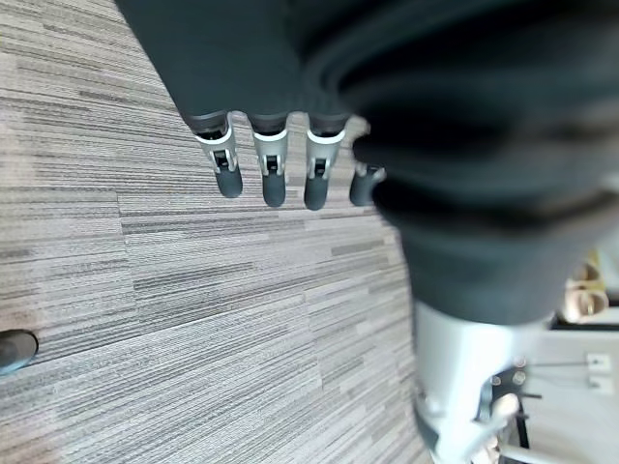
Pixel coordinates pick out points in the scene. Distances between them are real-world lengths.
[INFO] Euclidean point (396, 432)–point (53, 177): 1177 millimeters
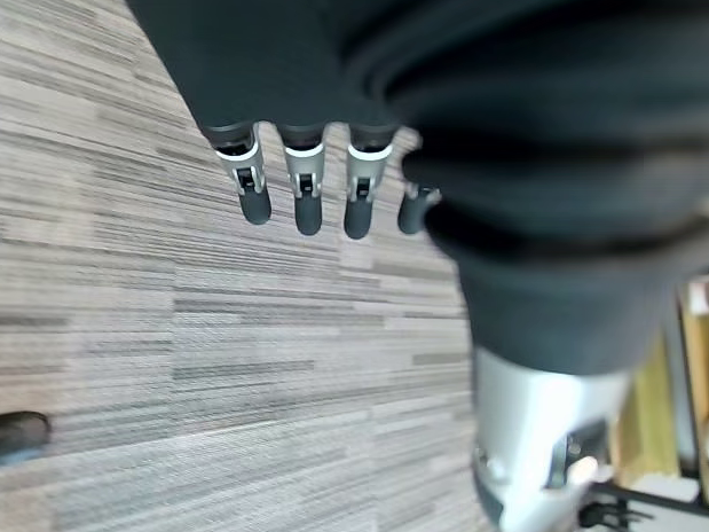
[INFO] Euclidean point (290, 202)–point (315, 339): 287 millimeters
